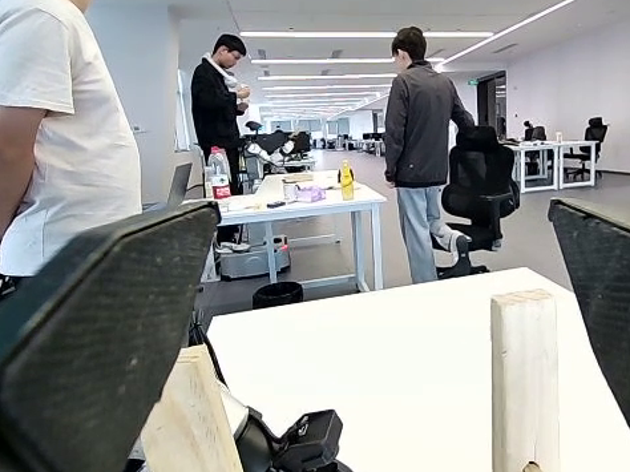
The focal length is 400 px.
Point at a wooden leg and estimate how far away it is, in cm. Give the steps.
Position in the image: (525, 391)
Edge pixels: (491, 390), (557, 389)
Apparent size = sqrt((557 - 491)^2 + (390 - 389)^2) = 66 px
Actual size: about 3.7 cm
Depth = focal length * actual size / apparent size = 400 * 3.7 / 66 = 22.4 cm
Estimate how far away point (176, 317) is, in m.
0.081
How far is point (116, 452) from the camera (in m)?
0.055
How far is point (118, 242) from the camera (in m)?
0.056
